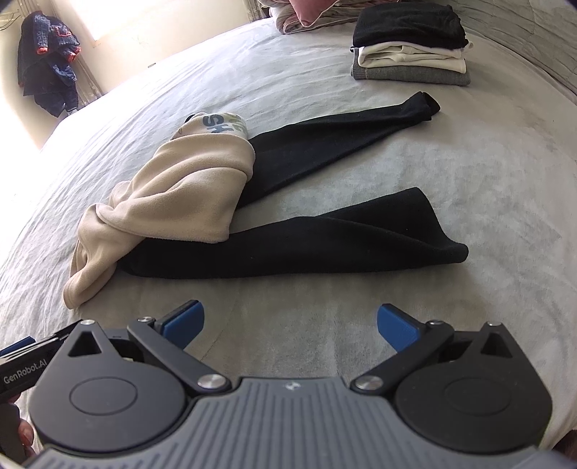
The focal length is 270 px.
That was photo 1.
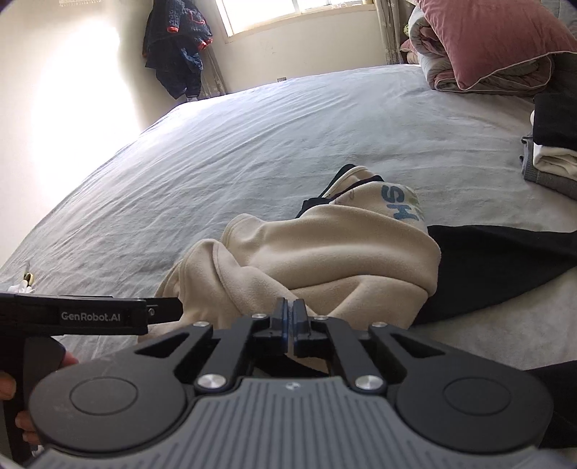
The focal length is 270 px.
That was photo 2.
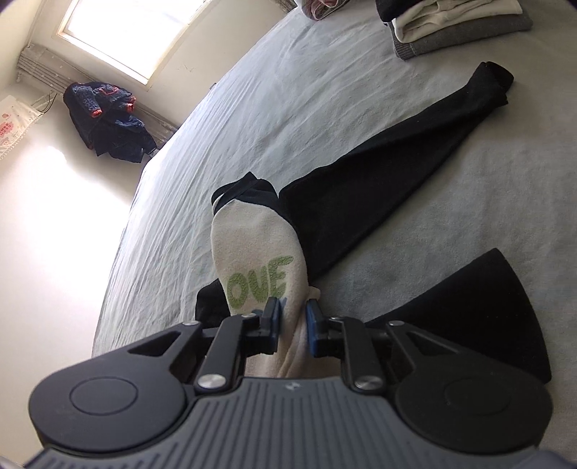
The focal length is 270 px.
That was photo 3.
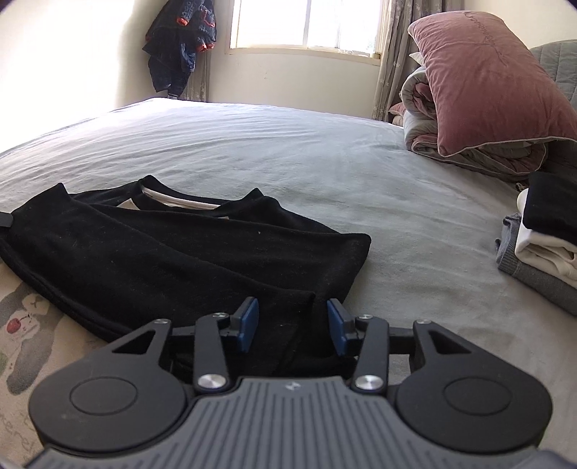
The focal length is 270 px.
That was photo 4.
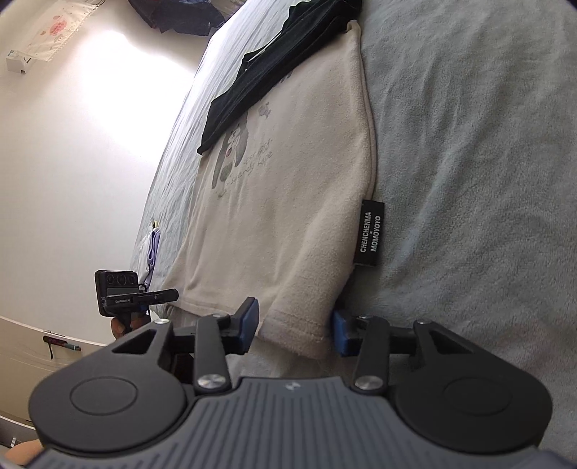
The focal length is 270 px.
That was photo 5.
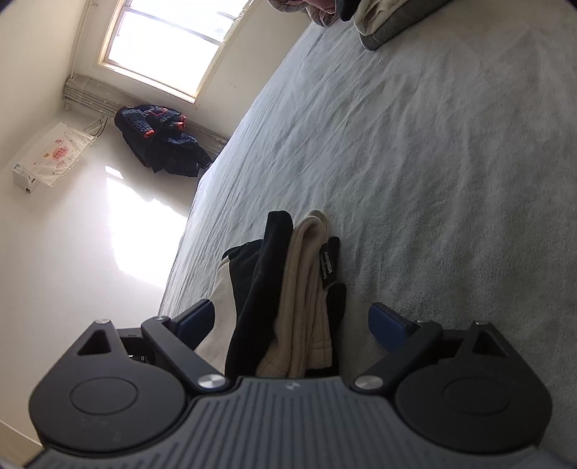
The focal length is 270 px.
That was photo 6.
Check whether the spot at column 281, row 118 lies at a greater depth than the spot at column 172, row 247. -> no
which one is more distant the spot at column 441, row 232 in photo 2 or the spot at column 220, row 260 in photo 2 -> the spot at column 441, row 232 in photo 2
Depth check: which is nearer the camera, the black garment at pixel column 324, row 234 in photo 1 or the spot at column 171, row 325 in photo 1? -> the spot at column 171, row 325 in photo 1
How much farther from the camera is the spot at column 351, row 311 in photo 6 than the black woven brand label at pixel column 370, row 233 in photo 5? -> 3.0 centimeters
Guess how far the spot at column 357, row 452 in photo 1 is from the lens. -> 3.6 centimeters
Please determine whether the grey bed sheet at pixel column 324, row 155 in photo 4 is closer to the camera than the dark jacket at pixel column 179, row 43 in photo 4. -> yes
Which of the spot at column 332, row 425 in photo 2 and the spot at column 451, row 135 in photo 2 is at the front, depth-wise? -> the spot at column 332, row 425 in photo 2
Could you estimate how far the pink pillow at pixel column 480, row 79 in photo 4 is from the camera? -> 41.0 centimeters
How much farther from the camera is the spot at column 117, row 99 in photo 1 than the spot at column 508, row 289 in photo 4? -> 65.5 centimeters
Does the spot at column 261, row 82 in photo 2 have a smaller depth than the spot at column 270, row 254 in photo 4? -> no
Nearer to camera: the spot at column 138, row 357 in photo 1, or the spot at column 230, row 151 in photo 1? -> the spot at column 138, row 357 in photo 1
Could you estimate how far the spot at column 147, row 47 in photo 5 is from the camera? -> 172.1 centimeters
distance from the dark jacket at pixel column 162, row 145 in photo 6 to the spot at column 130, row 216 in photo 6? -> 75.6 centimeters
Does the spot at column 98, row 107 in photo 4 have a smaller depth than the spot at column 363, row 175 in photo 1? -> no
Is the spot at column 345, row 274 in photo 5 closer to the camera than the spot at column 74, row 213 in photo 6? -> yes
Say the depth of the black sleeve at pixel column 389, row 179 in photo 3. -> 21.3 centimeters
